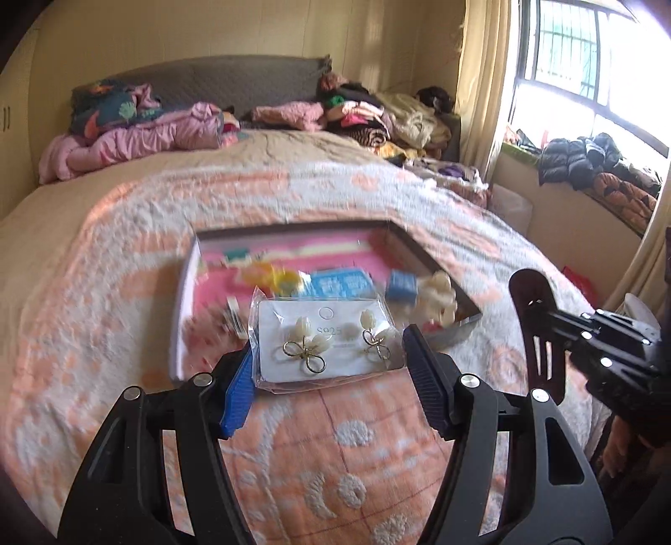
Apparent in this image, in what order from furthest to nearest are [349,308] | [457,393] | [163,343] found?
[163,343] → [349,308] → [457,393]

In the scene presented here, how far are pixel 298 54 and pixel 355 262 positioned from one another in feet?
7.218

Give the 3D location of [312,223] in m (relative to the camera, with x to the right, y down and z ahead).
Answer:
(-0.033, -0.063, 0.370)

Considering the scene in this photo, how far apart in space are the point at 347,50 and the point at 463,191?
1698 millimetres

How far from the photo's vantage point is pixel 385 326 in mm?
117

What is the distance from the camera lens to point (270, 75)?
4.933ft

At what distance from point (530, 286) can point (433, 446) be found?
14.6cm

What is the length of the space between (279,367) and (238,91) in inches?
79.79

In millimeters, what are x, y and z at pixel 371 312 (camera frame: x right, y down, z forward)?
(17, 22, 120)

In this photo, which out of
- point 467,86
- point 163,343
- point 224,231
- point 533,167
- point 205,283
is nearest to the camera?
point 163,343

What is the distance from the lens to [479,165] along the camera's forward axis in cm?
152.4

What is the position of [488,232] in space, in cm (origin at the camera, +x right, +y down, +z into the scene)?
(35.0, -7.7, 51.0)

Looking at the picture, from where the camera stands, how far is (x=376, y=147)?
151.7cm

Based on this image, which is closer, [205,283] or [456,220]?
[205,283]

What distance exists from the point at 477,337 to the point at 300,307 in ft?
0.800

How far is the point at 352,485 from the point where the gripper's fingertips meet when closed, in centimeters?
12.2

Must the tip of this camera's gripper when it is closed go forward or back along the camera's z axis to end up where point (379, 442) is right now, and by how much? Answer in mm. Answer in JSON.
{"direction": "forward", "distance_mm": 34}

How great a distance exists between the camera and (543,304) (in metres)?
0.125

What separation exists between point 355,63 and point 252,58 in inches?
37.18

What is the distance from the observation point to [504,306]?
0.308 meters

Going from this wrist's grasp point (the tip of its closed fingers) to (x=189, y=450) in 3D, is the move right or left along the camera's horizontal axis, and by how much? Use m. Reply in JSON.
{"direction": "left", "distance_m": 0.035}

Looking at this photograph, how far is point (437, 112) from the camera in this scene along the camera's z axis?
5.516ft

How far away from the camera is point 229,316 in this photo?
0.210 meters

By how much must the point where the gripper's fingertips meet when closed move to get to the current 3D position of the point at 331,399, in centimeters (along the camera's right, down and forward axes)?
(-0.3, 7.3, 6.1)

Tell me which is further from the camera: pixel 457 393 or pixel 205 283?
pixel 205 283

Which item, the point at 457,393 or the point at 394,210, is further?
the point at 394,210

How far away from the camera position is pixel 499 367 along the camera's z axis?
227mm
